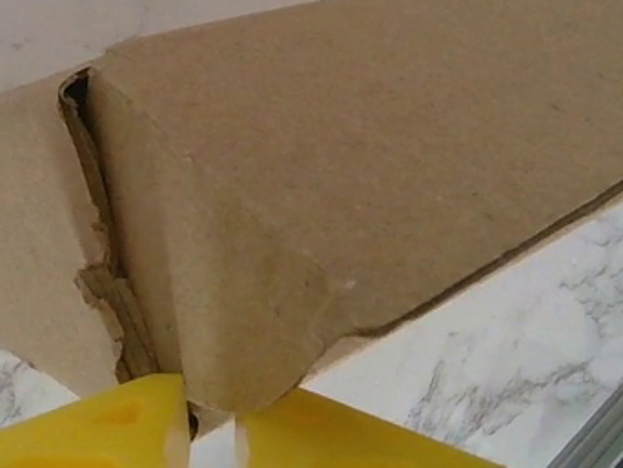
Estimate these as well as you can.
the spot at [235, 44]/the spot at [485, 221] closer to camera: the spot at [485, 221]
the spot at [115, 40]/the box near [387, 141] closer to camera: the box near [387, 141]
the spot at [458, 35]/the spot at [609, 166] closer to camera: the spot at [609, 166]
